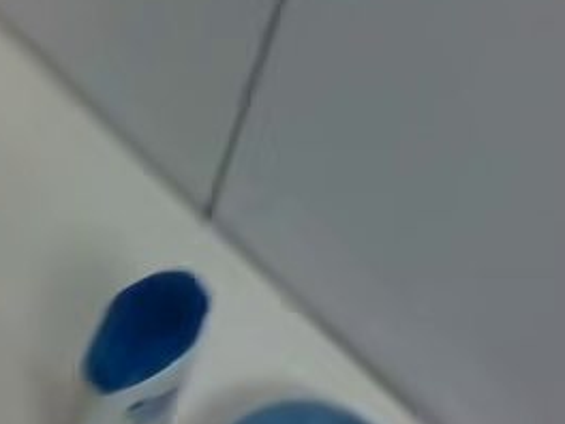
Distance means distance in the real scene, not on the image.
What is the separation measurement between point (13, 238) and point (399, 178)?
0.226m

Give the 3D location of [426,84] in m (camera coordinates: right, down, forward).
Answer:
(0.064, -0.056, 0.572)

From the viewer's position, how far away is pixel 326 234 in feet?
2.229

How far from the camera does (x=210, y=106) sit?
0.695m

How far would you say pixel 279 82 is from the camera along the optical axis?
64.5 centimetres

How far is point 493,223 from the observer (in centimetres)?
58.7

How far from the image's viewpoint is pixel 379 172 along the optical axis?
0.625m

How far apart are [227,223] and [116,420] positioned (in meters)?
0.207

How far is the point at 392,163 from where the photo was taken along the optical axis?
614mm

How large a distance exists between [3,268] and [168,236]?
97mm

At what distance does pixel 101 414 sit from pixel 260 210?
0.629 feet

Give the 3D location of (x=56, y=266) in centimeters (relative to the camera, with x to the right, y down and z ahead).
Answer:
(-12.3, 3.0, 71.2)

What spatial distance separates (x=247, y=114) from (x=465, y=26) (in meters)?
0.171

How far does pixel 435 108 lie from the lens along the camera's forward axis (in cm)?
57.6

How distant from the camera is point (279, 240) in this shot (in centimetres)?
71.2

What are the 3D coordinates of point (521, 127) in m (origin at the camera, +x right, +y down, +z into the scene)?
(0.100, -0.035, 0.546)

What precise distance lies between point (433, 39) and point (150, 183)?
10.30 inches

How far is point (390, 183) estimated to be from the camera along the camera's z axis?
0.622 meters
